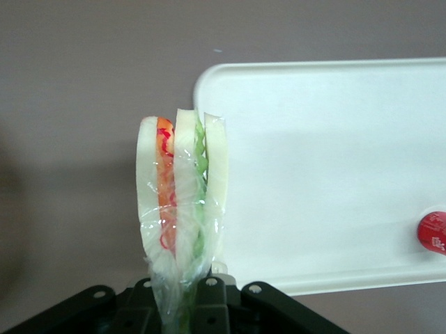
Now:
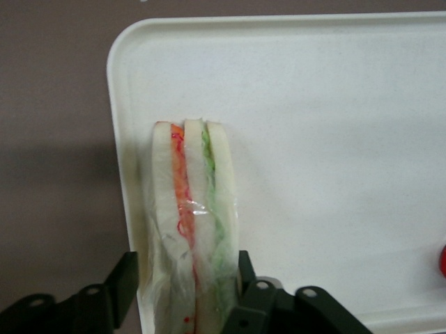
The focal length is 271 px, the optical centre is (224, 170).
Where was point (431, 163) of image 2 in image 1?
[409, 161]
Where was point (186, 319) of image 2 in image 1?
moved
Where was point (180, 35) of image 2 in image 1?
[240, 74]
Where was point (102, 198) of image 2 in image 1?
hidden
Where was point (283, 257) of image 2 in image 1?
[304, 224]
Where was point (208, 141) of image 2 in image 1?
moved
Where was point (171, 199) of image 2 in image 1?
moved
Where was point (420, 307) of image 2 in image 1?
[403, 265]
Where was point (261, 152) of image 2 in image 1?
[291, 150]
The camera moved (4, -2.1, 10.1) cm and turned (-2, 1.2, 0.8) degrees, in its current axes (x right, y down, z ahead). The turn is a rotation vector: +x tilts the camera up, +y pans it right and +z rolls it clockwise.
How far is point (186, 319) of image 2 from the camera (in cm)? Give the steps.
Same point in image 1: it moved, so can't triangulate
Depth: about 12.9 cm
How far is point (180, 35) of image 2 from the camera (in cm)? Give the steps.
Same point in image 1: (240, 74)
Lens distortion: small
Corrected for the turn = (240, 74) rotated by (2, -1.2, -0.8) degrees = (233, 63)
Shift in x = 233 - 180 = 53 px
Pixels from centre = 233 - 224 = 9 px
Depth = (focal length * move right - pixels from centre * move ahead) / shift = (271 * 4 - 9 * 10.1) / 53 = (1084 - 90.9) / 53 = 993.1 / 53 = 18.7 cm
